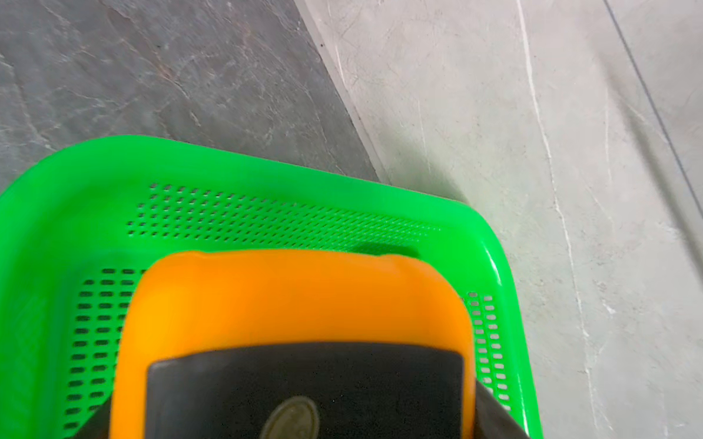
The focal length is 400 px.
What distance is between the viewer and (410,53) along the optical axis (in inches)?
15.56

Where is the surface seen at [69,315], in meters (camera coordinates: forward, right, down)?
(0.218, -0.167, 0.053)

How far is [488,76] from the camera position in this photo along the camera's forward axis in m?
0.364

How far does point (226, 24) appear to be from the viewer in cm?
33.8

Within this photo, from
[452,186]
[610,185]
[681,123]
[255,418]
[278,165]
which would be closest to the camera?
[255,418]

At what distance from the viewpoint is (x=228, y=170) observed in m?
0.207

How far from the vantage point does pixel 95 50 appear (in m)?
0.256

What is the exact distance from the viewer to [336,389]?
0.219ft

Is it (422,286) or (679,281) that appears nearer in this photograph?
(422,286)

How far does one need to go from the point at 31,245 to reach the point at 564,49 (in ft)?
1.219

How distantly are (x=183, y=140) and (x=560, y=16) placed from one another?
0.305 metres

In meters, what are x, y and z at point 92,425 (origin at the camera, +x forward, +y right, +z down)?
(0.079, -0.054, 0.040)

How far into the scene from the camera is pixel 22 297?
158mm

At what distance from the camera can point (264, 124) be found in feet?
1.135

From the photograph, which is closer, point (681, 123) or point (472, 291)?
point (681, 123)

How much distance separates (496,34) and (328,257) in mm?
338

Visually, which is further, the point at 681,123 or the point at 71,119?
the point at 681,123

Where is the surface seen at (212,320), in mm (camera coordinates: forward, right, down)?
(61, -22, 15)

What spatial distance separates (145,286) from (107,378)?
211 mm

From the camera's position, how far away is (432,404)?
74mm

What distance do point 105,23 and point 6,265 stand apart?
8.16 inches

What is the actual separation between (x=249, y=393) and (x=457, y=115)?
0.374m

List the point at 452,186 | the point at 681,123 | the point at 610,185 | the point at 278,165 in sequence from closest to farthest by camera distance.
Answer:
the point at 278,165 < the point at 681,123 < the point at 610,185 < the point at 452,186
